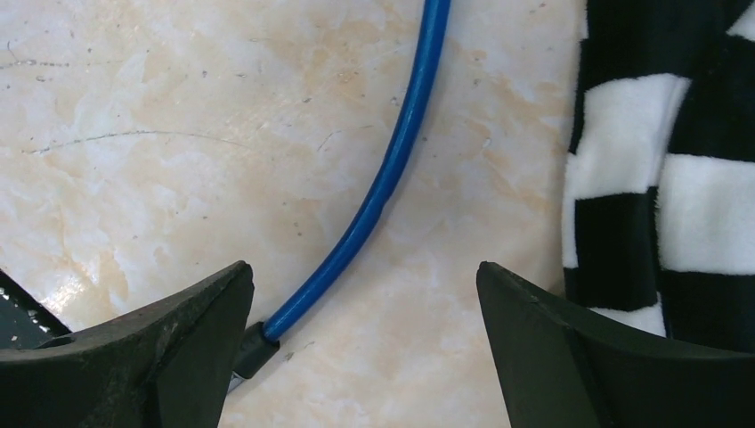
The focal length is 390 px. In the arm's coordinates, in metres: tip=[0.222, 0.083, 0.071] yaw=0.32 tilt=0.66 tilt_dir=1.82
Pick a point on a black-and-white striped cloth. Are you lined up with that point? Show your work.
Black-and-white striped cloth: at (659, 225)
Spot straight below the gripper: (363, 233)
Offset right in the image ≈ 0.148 m
Offset up in the image ≈ 0.008 m
Image right, in the arm's axes = (cos(yaw), sin(yaw)) = (cos(0.32), sin(0.32)) = (0.949, 0.315)
Image up, in the arm's axes = (-sin(yaw), cos(yaw)) = (-0.315, 0.949)
Move = offset right × image right + offset up × image up = 0.148 × (0.949, 0.315) + 0.008 × (-0.315, 0.949) = (0.138, 0.054) m
Target = tip + move = (0.222, 0.083) + (0.138, 0.054) = (0.360, 0.137) m
Length of the move = √(0.138² + 0.054²) = 0.148 m
Lined up (within 0.02 m)? 0.148 ≥ 0.02, so no
